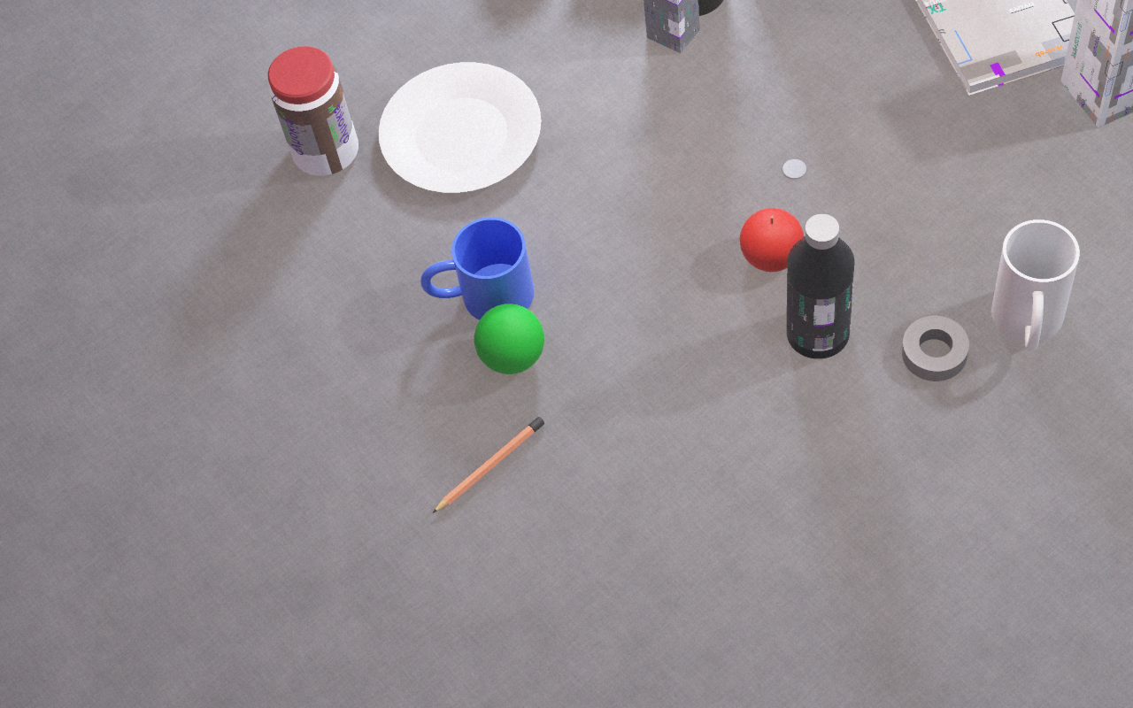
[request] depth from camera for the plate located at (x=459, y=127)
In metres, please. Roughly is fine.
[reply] About 2.0m.
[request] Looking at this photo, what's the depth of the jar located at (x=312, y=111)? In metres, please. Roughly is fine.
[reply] About 1.9m.
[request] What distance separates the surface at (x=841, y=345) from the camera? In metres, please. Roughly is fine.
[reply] About 1.9m.
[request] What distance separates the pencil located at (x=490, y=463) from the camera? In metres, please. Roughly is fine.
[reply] About 1.8m.
